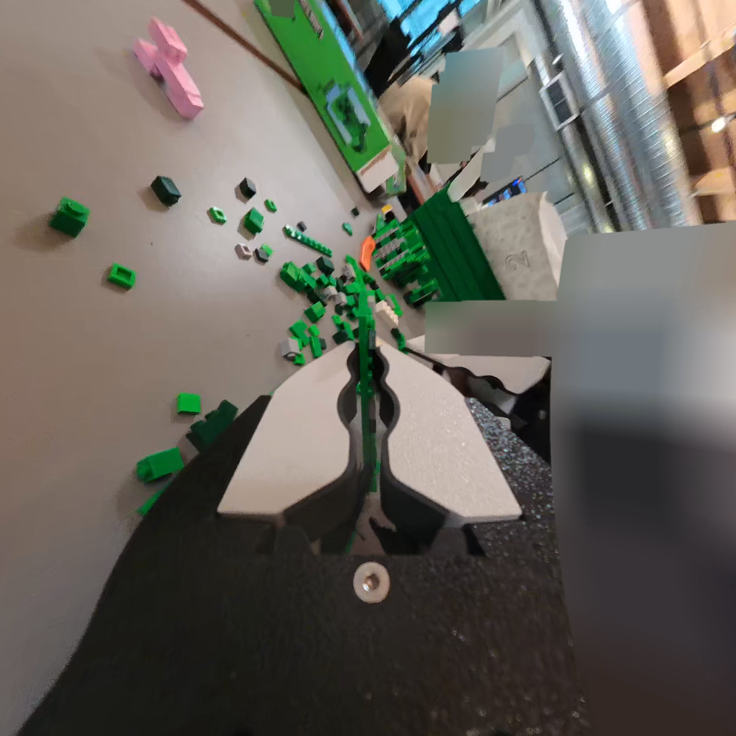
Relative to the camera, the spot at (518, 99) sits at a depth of 4.940 metres.
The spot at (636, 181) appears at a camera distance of 3.912 metres.
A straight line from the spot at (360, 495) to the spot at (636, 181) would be 5.618 metres long.
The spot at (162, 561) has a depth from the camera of 0.056 metres.
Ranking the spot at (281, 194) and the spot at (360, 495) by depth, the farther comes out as the spot at (281, 194).
